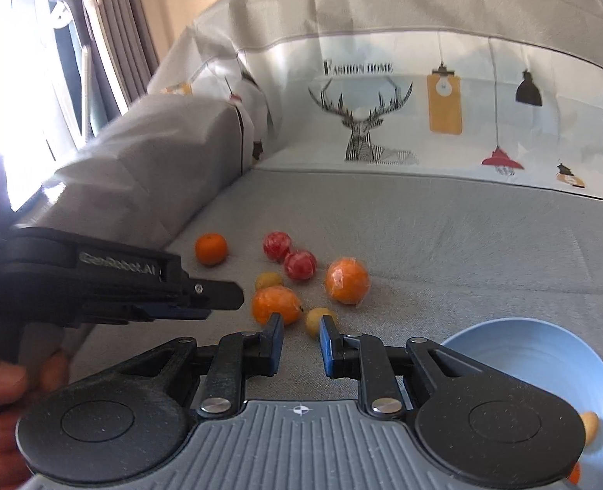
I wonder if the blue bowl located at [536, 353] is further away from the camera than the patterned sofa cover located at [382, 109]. No.
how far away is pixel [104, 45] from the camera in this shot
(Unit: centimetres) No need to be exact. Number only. 49
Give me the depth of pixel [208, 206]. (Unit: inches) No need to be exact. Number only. 16
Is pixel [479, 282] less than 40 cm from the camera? Yes.
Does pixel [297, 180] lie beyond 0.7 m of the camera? No.
